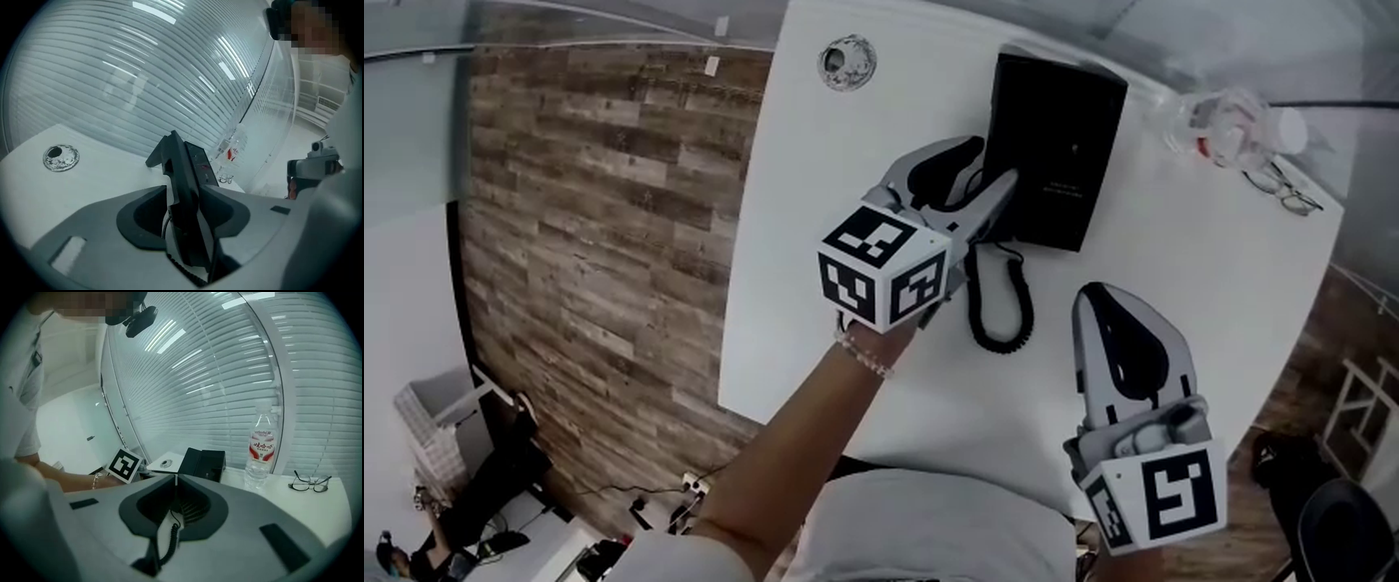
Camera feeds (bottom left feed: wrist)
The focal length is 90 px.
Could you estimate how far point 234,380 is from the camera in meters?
0.203

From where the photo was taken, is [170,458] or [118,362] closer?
[170,458]

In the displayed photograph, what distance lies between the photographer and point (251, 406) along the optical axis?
20.4 cm

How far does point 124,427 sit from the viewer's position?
45.81 inches

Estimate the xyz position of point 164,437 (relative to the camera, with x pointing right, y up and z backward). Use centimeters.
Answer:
(-10.4, -0.6, -56.5)

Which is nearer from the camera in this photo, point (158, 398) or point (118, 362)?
point (158, 398)

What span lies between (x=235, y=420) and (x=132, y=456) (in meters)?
0.309

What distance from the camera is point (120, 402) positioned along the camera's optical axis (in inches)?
33.43

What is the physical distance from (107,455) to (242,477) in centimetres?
306.0

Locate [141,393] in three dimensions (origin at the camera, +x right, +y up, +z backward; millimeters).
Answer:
(-267, 289, -519)

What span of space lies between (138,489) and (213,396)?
30.5cm

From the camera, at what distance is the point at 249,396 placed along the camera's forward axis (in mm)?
195

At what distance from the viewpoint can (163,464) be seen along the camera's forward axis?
0.426 meters

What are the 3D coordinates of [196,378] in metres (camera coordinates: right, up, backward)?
(0.053, 0.205, -0.271)

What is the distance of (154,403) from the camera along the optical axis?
1.577 ft

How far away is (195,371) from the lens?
0.849 ft

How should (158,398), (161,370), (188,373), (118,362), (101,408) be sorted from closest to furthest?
(188,373)
(161,370)
(158,398)
(118,362)
(101,408)

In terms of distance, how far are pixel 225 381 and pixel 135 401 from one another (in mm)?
646

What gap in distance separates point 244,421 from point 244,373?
0.143 m

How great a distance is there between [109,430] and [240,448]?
299.5cm

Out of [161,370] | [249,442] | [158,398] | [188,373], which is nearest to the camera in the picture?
[249,442]

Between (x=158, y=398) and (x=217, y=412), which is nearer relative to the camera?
(x=217, y=412)

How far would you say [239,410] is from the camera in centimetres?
23.4
